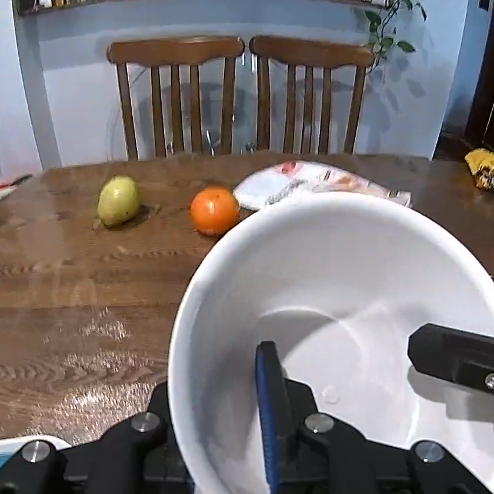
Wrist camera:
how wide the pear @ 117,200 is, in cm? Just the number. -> 6
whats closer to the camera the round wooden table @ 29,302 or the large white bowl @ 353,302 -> large white bowl
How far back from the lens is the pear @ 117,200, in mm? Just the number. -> 438
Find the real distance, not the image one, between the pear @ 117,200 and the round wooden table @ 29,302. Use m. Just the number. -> 0.17
